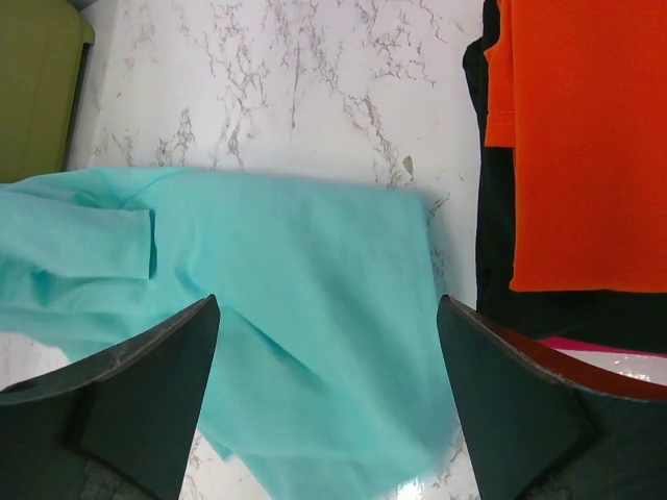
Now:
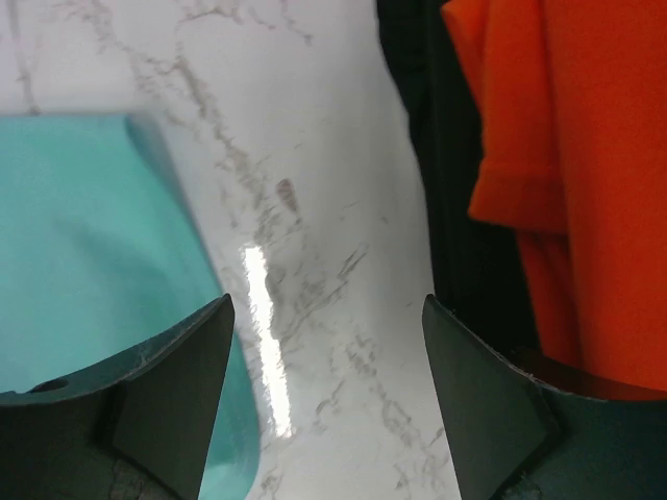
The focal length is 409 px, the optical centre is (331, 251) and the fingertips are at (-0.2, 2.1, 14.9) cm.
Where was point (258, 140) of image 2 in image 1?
[398, 135]
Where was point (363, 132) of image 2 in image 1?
[455, 130]
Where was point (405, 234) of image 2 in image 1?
[473, 187]
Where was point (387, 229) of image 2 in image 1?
[462, 184]
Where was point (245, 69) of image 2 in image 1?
[398, 100]
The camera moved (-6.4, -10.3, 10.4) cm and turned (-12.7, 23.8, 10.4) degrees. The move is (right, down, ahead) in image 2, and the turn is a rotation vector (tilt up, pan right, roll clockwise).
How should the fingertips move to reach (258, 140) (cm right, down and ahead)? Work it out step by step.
Match in image 1: (398, 135)
Lens distortion: small
Corrected for the turn = (398, 135) rotated by (12.7, -23.8, -10.4) degrees = (189, 27)
Shift in y = 27 - 140 = -113 px
Pixels from centre = 27 - 251 = -224 px
Depth = (focal length * move down - pixels from centre * move ahead) / shift = (409 * (-10.3) - (-224) * 10.4) / (-113) = (-4212.7 - (-2329.6)) / (-113) = -1883.1 / (-113) = 16.7 cm
Right of the camera = (x - centre x) * depth / focal length = (258 - 331) * 16.7 / 409 = -3.0 cm
Down from the camera = (y - centre y) * depth / focal length = (140 - 251) * 16.7 / 409 = -4.5 cm
Offset = (right, down, depth) - fingertips = (-3.0, -4.5, 16.7) - (-0.2, 2.1, 14.9) = (-2.8, -6.6, 1.8) cm
Between the fingers? no
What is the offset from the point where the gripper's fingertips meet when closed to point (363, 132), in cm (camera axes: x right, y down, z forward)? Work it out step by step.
Match in image 1: (455, 130)
Lens distortion: small
Corrected for the turn = (455, 130) rotated by (12.7, -23.8, -10.4) degrees = (251, 20)
Shift in x = 251 - 363 = -112 px
Pixels from centre = 251 - 331 = -80 px
Depth = (focal length * move right - pixels from centre * move ahead) / shift = (409 * (-6.4) - (-80) * 10.4) / (-112) = (-2617.6 - (-832)) / (-112) = -1785.6 / (-112) = 15.9 cm
Right of the camera = (x - centre x) * depth / focal length = (363 - 331) * 15.9 / 409 = 1.2 cm
Down from the camera = (y - centre y) * depth / focal length = (132 - 251) * 15.9 / 409 = -4.6 cm
Offset = (right, down, depth) - fingertips = (1.2, -4.6, 15.9) - (-0.2, 2.1, 14.9) = (1.4, -6.7, 1.0) cm
Between the fingers? no
